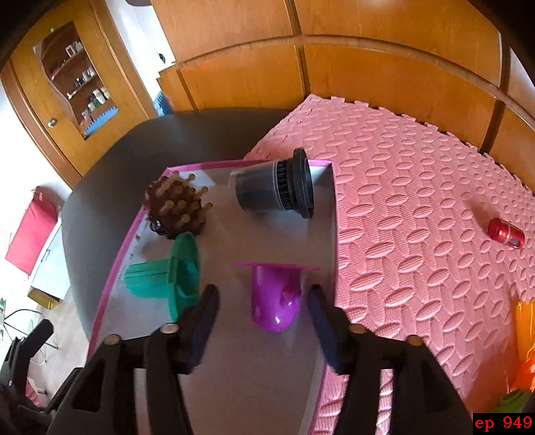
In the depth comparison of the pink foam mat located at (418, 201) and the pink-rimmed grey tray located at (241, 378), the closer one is the pink-rimmed grey tray.
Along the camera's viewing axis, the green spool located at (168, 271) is 0.132 meters out.
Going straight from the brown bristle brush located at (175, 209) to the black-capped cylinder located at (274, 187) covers 0.081 meters.
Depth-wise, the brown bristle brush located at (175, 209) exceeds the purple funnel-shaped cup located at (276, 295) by 0.042 meters.
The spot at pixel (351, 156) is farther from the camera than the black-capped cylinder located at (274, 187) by 0.066 meters.
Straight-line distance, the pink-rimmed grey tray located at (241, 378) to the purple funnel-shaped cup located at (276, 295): 0.070 meters.
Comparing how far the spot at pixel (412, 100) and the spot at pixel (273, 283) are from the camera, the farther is the spot at pixel (412, 100).
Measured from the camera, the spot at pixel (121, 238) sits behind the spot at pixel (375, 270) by 0.126 meters.
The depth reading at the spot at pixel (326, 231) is 0.166 meters.
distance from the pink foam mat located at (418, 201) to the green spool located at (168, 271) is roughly 0.238 meters
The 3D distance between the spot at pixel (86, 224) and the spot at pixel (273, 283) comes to 0.477 meters.
